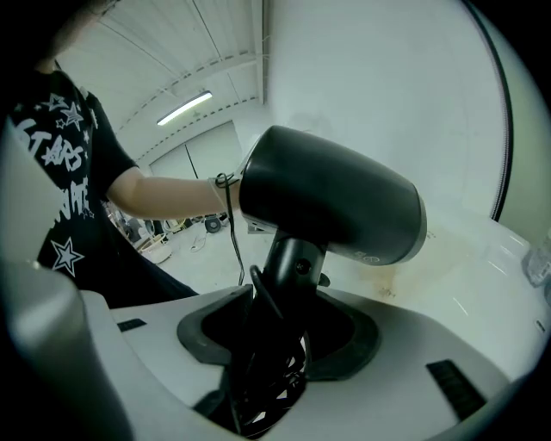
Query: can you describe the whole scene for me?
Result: a black hair dryer is in the middle of the view, above the grey body of a gripper, with a white surface behind it. on the left there's a person in a black t-shirt with white stars and lettering, with one arm reaching out behind the dryer. the room has pale walls, a white ceiling with a long light on it, and some clutter in the background.
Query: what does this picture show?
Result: it's a fisheye view from a gripper of a black hair dryer over a white surface, with someone in a black star-print t-shirt standing on the left.
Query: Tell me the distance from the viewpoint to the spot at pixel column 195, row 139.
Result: 3.20m.
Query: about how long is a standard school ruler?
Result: a standard school ruler is about 30 centimetres, or 12 inches, long.
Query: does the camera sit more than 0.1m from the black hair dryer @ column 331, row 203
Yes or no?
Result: No.
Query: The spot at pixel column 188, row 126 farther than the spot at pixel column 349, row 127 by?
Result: 2.27m.
